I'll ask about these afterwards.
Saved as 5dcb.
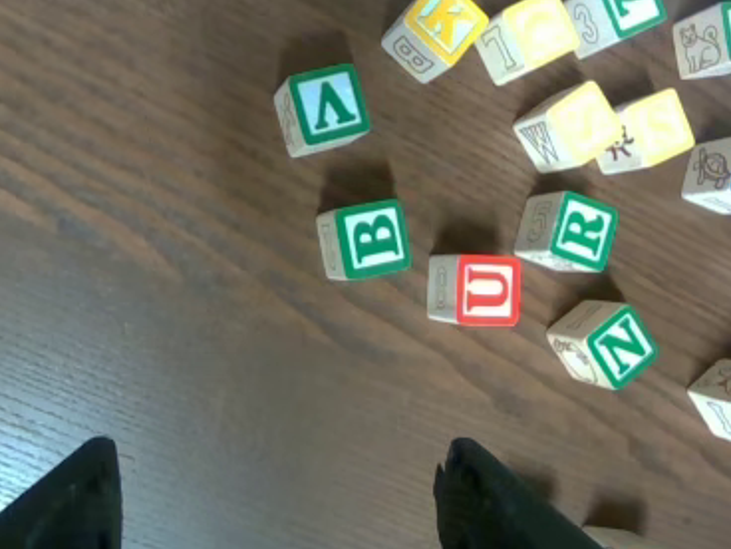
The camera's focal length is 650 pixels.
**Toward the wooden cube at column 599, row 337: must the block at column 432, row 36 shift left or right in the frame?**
right

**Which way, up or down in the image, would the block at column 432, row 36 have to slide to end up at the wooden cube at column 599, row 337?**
down

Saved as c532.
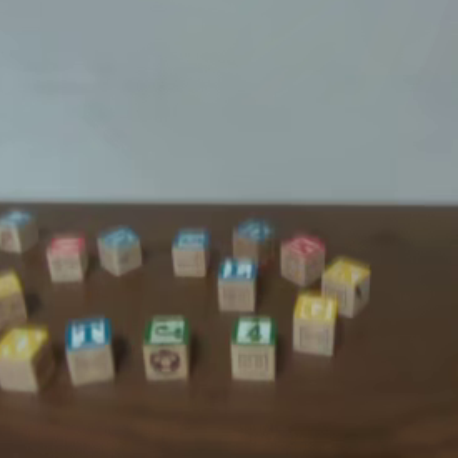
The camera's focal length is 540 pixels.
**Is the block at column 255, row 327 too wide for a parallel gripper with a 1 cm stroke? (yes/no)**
Yes

